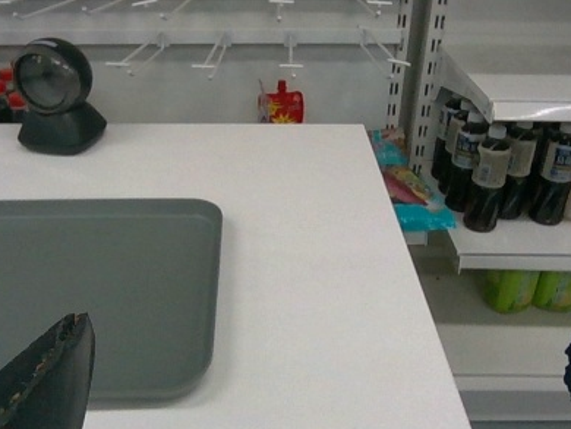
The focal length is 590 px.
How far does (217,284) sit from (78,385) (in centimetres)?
39.7

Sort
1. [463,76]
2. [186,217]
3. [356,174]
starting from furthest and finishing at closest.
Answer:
[463,76] > [356,174] > [186,217]

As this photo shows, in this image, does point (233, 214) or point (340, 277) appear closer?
point (340, 277)

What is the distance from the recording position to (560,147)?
1068 millimetres

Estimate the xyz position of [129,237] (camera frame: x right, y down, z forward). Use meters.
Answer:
(-0.150, 0.023, 0.557)

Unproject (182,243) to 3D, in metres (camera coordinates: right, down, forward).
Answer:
(-0.098, 0.028, 0.550)

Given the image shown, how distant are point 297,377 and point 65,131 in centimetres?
45.0

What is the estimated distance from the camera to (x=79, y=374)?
0.305 feet

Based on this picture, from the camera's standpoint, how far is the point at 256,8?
1.139m

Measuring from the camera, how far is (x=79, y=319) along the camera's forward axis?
97 millimetres

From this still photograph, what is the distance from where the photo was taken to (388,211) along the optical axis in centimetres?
62.0

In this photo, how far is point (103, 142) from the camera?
0.743 metres

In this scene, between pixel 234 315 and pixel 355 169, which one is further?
pixel 355 169

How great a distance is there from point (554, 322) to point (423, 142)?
49.0 centimetres

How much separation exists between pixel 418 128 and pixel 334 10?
31.7 cm

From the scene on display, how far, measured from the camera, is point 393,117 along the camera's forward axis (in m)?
1.283

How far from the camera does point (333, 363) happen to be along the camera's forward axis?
0.435 m

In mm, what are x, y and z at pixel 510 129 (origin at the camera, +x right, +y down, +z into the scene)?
(411, -156, 1076)

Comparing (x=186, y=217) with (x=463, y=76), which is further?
(x=463, y=76)

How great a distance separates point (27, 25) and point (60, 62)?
57.0 centimetres

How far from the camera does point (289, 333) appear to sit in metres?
0.459

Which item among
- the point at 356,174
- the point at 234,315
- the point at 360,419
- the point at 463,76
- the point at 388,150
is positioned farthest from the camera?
the point at 388,150

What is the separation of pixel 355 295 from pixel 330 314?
0.111 feet
